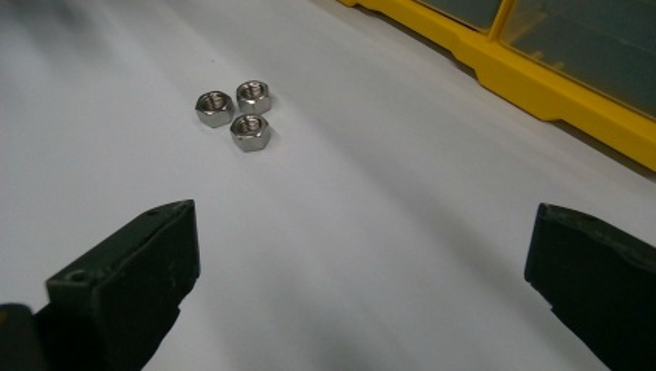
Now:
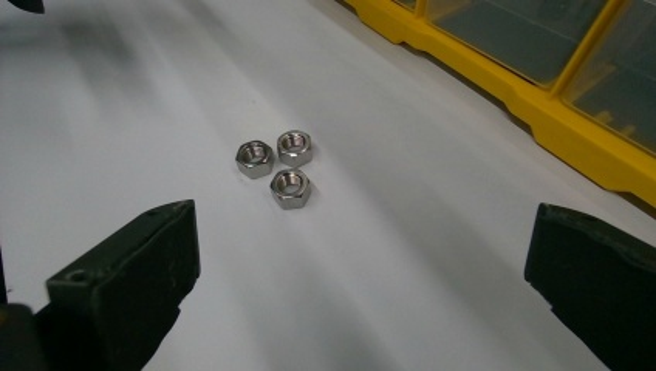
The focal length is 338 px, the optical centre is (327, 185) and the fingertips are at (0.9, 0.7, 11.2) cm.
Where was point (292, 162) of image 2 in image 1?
[252, 110]
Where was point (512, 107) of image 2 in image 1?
[458, 53]
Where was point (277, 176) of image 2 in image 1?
[237, 120]
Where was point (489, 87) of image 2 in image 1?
[437, 38]
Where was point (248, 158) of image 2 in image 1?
[208, 107]
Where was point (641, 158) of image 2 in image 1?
[572, 87]
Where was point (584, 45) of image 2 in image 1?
out of view
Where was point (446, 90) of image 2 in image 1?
[398, 44]
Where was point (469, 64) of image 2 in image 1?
[417, 17]
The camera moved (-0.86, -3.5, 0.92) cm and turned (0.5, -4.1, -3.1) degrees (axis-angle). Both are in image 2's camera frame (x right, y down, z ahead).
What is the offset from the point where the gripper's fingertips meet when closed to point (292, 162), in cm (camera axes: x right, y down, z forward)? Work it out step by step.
Match in image 1: (252, 110)
Lens distortion: small
Corrected for the turn = (252, 110) rotated by (-0.5, 4.1, 3.1) degrees = (281, 111)
Parallax in y = 111 − 162 = -51 px
Pixels from centre = 111 − 185 = -74 px
Depth = (focal length × move down − pixels from centre × move ahead) ÷ parallax = (338 × (-3.5) − (-74) × 0.92) ÷ (-51) = (-1183 − (-68.08)) ÷ (-51) = -1114.92 ÷ (-51) = 21.9 cm
Right of the camera = (x − centre x) × depth ÷ focal length = (292 − 327) × 21.9 ÷ 338 = -2.3 cm
Down from the camera = (y − centre y) × depth ÷ focal length = (162 − 185) × 21.9 ÷ 338 = -1.5 cm
Offset = (right, down, depth) − fingertips = (-2.3, -1.5, 21.9) − (0.9, 0.7, 11.2) = (-3.2, -2.2, 10.7) cm
Between the fingers? no
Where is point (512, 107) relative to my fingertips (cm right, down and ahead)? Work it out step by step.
Match in image 1: (458, 53)
Lens distortion: small
Corrected for the turn = (458, 53) rotated by (-0.5, 4.1, 3.1) degrees = (493, 60)
Parallax in y = 60 − 107 = -47 px
Pixels from centre = 60 − 185 = -125 px
Depth = (focal length × move down − pixels from centre × move ahead) ÷ parallax = (338 × (-3.5) − (-125) × 0.92) ÷ (-47) = (-1183 − (-115)) ÷ (-47) = -1068 ÷ (-47) = 22.7 cm
Right of the camera ≈ 12.6 cm
Down from the camera ≈ -5.3 cm
Offset = (right, down, depth) − fingertips = (12.6, -5.3, 22.7) − (0.9, 0.7, 11.2) = (11.7, -6.0, 11.5) cm
Between the fingers? no
